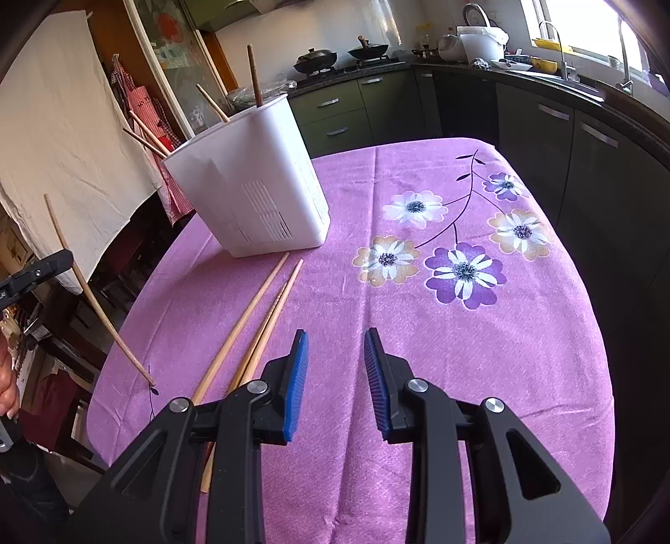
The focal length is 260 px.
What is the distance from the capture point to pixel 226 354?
217 millimetres

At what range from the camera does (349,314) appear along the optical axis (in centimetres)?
20.7

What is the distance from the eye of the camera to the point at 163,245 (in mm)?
1823

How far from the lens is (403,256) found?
0.23m

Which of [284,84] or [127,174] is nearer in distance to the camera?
[127,174]

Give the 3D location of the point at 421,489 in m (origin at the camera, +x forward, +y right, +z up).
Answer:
(0.041, 0.020, -0.048)

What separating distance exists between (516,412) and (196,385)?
0.853 feet

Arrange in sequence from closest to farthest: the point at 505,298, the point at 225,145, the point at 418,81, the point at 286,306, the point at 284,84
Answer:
1. the point at 505,298
2. the point at 225,145
3. the point at 286,306
4. the point at 418,81
5. the point at 284,84

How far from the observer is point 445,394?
0.07 meters

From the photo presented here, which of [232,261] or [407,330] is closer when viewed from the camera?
[407,330]

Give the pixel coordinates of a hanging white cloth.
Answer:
(55, 146)

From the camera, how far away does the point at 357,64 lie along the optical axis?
1411 millimetres

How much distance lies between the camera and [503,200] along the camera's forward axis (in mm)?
239

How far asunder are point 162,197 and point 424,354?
135.7 centimetres

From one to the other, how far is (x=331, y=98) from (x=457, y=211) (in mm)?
1570

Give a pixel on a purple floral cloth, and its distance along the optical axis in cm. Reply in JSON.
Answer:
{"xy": [460, 268], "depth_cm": 20.2}

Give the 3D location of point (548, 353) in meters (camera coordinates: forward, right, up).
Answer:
(0.128, 0.151, -0.055)

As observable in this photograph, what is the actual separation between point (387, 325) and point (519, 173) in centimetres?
97.0

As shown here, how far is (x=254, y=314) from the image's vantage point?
0.791 ft
